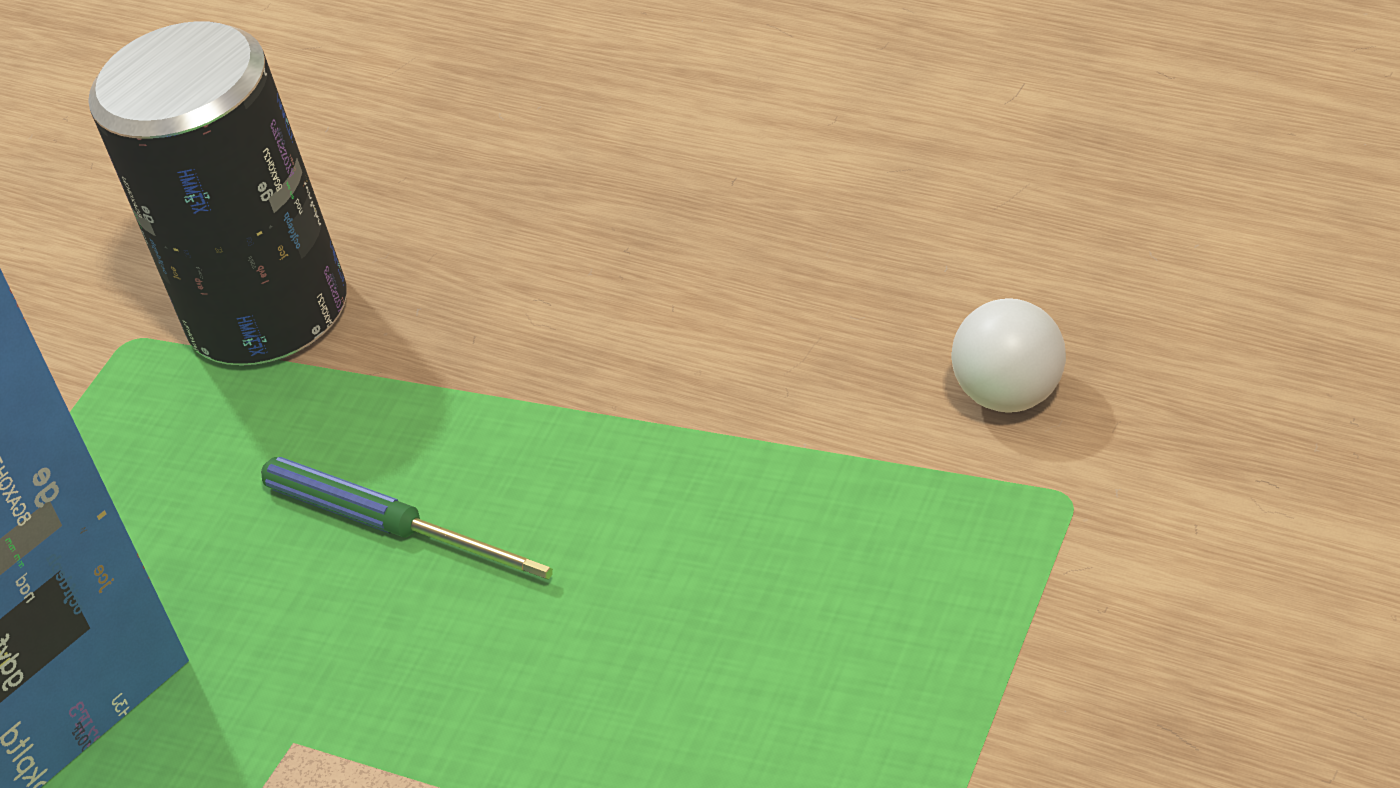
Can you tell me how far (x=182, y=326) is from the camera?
1.008m

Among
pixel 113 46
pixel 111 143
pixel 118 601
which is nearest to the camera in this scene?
pixel 118 601

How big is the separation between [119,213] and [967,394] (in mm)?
391

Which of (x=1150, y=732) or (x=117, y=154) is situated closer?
(x=1150, y=732)

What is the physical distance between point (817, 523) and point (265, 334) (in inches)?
9.34

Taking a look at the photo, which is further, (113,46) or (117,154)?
(113,46)

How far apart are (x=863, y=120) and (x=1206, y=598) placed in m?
0.290

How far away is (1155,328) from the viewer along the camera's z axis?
935 mm

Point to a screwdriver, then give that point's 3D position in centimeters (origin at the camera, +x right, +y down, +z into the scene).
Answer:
(377, 510), at (-11.5, 4.1, 92.1)

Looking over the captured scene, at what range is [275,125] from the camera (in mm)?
951

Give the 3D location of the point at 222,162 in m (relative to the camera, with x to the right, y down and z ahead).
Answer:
(-0.172, -0.084, 0.936)

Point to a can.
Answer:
(220, 191)

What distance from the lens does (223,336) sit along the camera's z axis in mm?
992

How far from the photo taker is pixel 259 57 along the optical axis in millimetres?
944

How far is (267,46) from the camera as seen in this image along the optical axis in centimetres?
116.1

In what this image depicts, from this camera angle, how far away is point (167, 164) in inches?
36.68

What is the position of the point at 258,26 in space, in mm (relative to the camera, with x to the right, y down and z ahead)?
(-200, -166, 1173)

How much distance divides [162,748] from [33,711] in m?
0.046

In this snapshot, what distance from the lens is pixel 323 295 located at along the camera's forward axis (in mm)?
999
